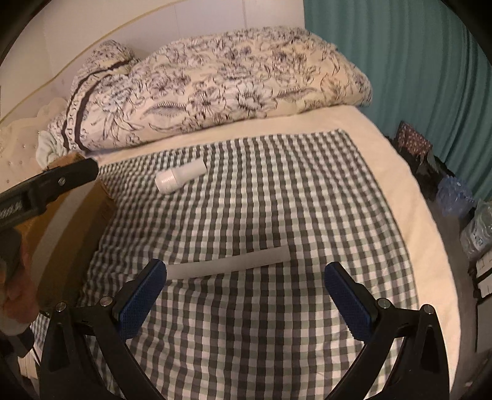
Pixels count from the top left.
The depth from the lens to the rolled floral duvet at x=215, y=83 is 42.3 centimetres.
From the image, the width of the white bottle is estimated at 3.8 centimetres.
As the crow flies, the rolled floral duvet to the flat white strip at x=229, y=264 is 44.5 centimetres.
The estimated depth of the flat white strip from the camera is 23.9 centimetres.
